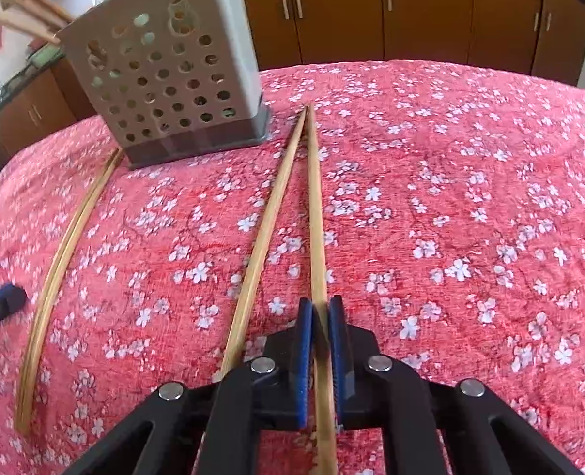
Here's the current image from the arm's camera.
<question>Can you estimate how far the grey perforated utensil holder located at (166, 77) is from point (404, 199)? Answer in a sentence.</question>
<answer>The vector from point (404, 199) to the grey perforated utensil holder located at (166, 77) has a length of 17.1 centimeters.</answer>
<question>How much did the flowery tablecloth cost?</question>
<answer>The photo can't tell us what the tablecloth cost.</answer>
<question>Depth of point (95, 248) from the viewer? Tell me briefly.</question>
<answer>The distance between the lens and point (95, 248) is 18.0 centimeters.</answer>
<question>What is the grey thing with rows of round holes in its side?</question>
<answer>A perforated utensil holder</answer>
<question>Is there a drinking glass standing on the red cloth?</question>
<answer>No, there's no drinking glass on the cloth.</answer>
